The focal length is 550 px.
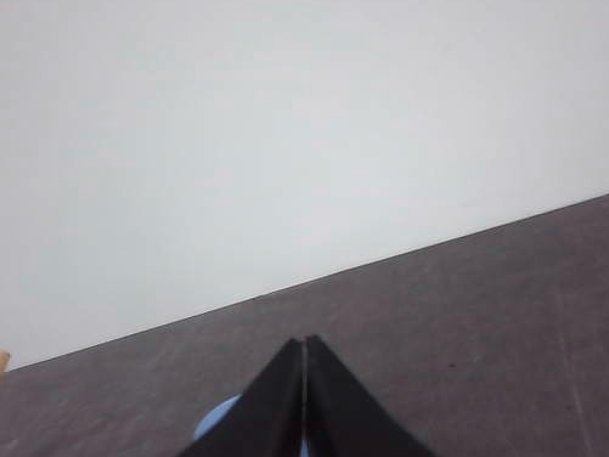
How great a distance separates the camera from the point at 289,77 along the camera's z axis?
2.297 ft

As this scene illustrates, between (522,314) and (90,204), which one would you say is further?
(90,204)

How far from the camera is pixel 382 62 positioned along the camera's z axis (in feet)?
2.24

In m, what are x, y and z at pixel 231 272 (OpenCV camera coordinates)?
(-0.107, 0.065, 0.802)

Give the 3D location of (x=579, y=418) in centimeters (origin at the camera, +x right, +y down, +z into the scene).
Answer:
(19.1, 13.2, 38.6)

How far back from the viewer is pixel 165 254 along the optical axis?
31.54 inches

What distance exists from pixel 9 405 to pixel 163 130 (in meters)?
0.43

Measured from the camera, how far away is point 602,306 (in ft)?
1.63

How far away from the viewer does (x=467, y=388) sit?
0.46m

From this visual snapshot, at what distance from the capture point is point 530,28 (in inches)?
25.73

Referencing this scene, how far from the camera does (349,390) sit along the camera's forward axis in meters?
0.10

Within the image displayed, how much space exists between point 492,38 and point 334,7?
193 mm

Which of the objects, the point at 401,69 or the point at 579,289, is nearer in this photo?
the point at 579,289

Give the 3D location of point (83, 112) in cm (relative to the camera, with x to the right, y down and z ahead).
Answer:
(-29.8, -15.7, 74.1)

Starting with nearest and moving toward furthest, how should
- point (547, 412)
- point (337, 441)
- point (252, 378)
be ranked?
point (337, 441) < point (547, 412) < point (252, 378)

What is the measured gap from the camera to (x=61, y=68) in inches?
28.52

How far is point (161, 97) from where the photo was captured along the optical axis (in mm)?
725

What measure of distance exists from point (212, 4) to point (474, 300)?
470 mm

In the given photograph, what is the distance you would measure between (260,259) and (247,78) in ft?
0.83

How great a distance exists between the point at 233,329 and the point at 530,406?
0.41 meters

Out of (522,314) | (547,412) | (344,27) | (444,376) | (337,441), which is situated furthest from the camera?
(344,27)

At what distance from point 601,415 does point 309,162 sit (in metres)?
0.46

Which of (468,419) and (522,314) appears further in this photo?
(522,314)
